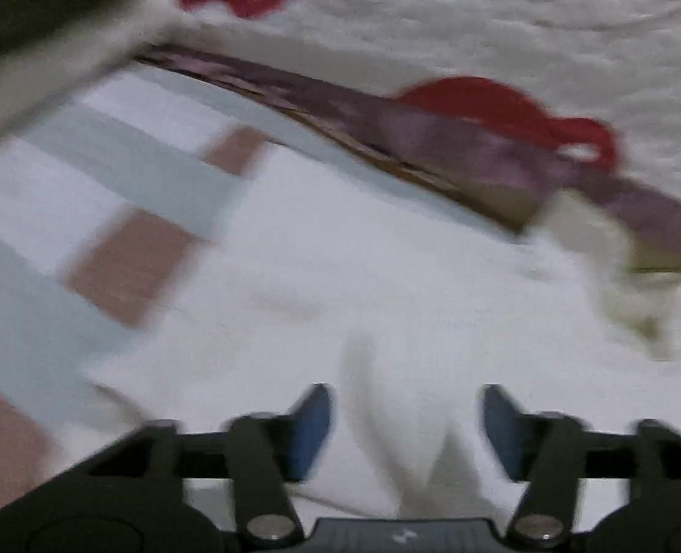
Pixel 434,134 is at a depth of 35.9 cm.
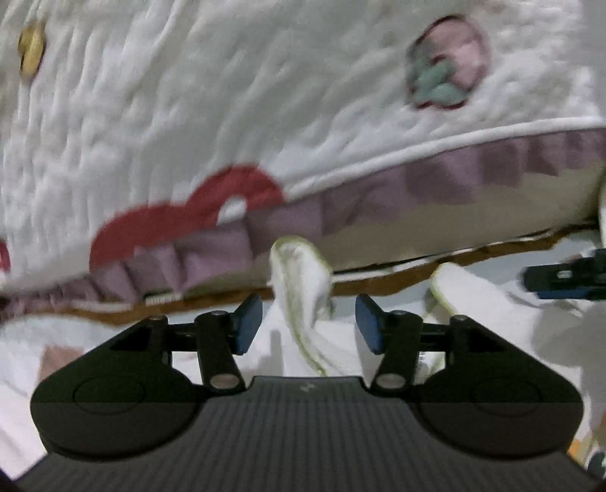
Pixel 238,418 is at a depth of 4.9 cm.
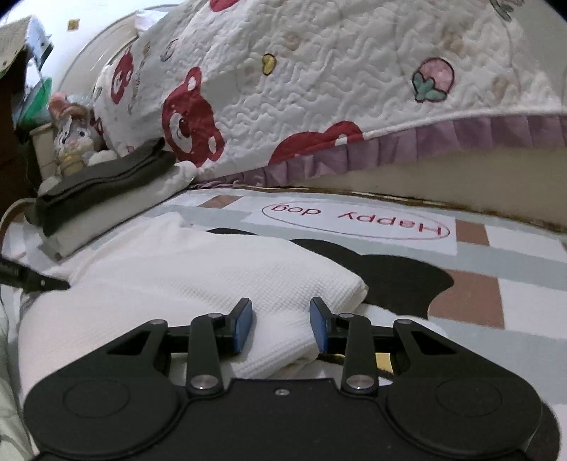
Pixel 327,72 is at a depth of 35.5 cm.
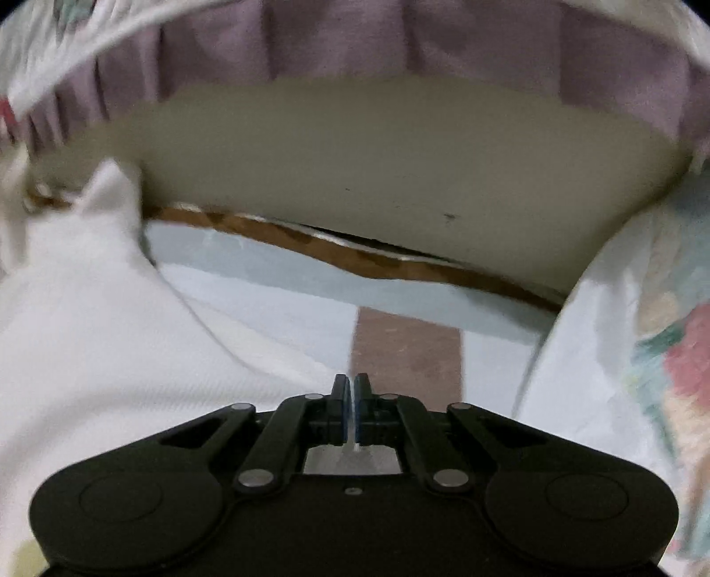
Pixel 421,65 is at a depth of 10.9 cm.
